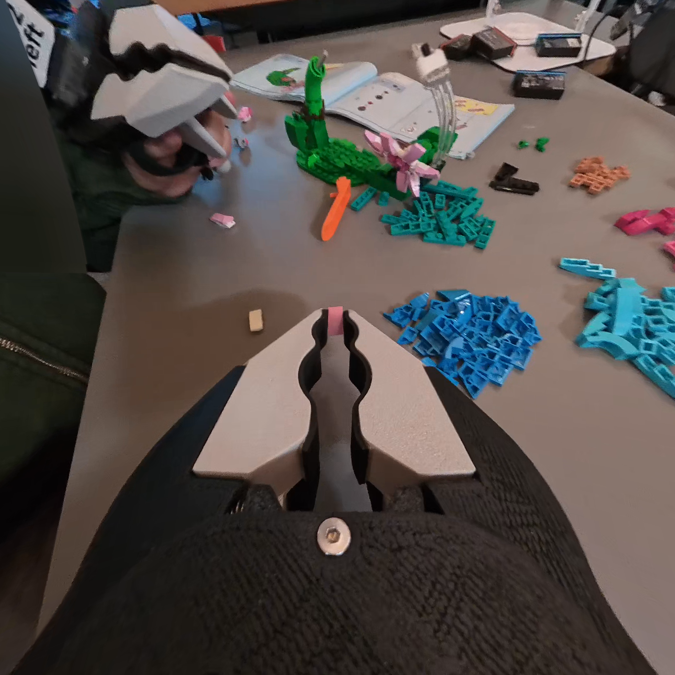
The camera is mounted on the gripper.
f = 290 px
**Question:** In terms of depth, which comes first from the camera: the green build at pixel [338, 159] or the pink flower at pixel [409, 162]?
A) the green build
B) the pink flower
**Answer:** B

**Question:** For the open instruction booklet at pixel [383, 96] and the orange separator at pixel [337, 210], whose distance to the camera is larger?
A) the open instruction booklet
B) the orange separator
**Answer:** A

**Question:** Which of these is closer to the viewer: the spot at pixel [512, 16] or the grey table at pixel [217, 365]?
A) the grey table at pixel [217, 365]
B) the spot at pixel [512, 16]
**Answer:** A

**Question:** How far from the camera would you say the spot at pixel [27, 372] is?
A) 43 cm
B) 9 cm
C) 20 cm
D) 4 cm
**Answer:** C

**Question:** So how far away from us is the spot at pixel [64, 379] in this picture?
A) 12 cm
B) 22 cm
**Answer:** B

